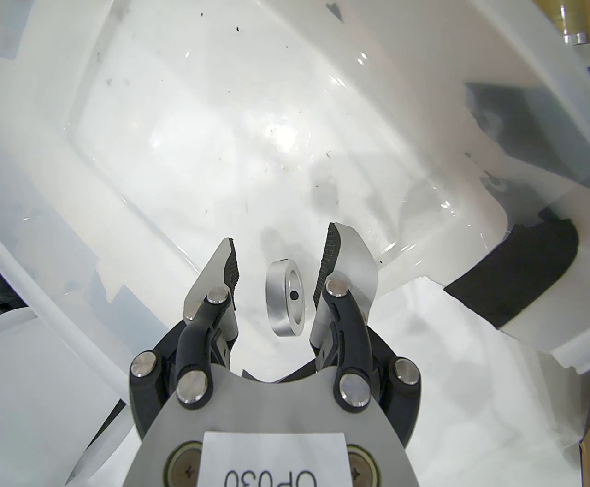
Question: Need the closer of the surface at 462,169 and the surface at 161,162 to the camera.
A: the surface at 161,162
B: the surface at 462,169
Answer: B

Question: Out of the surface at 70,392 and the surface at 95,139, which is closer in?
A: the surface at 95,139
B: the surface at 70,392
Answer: A

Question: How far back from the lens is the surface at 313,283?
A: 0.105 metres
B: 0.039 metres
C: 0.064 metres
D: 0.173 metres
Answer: D

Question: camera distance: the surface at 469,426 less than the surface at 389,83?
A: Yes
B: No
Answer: B

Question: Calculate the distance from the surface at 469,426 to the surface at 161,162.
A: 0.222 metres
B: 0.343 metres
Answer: B

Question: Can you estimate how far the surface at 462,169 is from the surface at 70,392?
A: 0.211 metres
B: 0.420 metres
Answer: B

